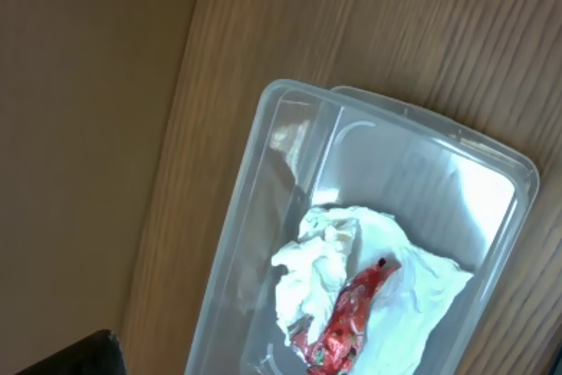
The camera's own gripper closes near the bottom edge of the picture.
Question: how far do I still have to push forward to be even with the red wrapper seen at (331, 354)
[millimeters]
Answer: 242 millimeters along the approach axis.

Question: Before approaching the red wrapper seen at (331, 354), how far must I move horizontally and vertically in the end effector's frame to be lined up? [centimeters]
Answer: Shift 1.4 centimeters left and 23.5 centimeters down.

